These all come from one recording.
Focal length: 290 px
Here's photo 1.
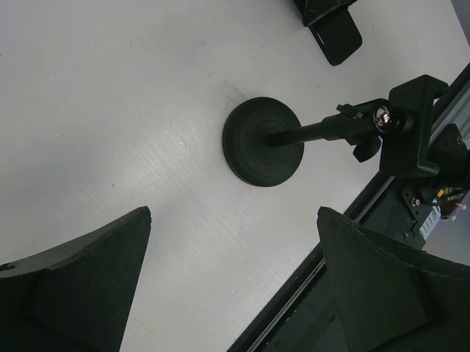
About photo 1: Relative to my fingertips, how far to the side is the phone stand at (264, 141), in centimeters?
right by 3.6

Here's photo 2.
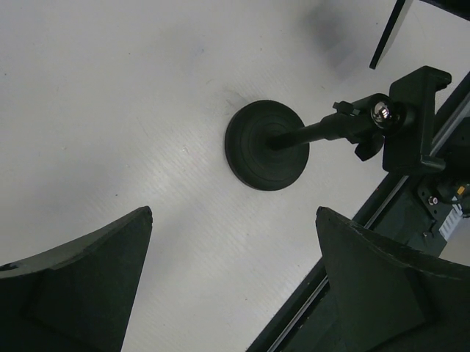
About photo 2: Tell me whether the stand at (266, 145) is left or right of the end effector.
right

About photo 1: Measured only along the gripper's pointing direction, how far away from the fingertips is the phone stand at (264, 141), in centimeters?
17.7

